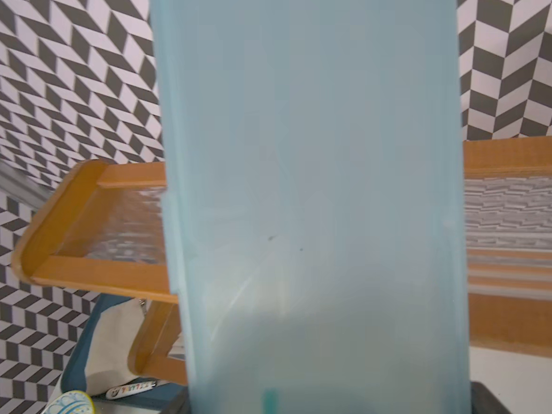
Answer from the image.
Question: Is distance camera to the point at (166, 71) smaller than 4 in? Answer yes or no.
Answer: yes

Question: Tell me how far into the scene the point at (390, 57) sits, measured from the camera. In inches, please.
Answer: 2.8 in

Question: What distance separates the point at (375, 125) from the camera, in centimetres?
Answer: 7.2 cm

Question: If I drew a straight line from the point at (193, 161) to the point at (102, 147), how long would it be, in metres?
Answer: 0.448 m

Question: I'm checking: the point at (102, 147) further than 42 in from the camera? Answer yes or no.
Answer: no

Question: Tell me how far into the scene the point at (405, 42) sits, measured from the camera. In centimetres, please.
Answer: 7.1 cm

